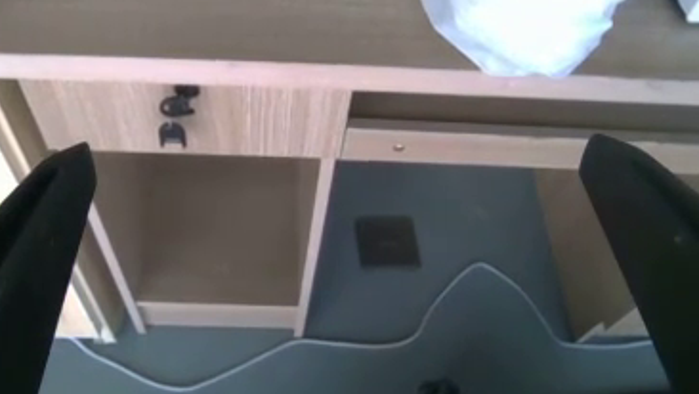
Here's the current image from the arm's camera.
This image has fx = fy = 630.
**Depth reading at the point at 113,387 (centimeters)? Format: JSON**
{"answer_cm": 94.7}

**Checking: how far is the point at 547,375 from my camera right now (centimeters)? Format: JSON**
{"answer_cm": 105.7}

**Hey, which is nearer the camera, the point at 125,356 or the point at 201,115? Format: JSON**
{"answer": "point at 201,115"}

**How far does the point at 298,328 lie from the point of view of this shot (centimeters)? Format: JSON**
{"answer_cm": 98.9}

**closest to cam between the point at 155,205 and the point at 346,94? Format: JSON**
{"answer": "point at 346,94"}

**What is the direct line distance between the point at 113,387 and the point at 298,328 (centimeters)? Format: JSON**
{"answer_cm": 30.0}

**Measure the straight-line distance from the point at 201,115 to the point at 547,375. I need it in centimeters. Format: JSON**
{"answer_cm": 77.6}

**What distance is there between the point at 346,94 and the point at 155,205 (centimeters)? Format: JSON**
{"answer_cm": 57.9}

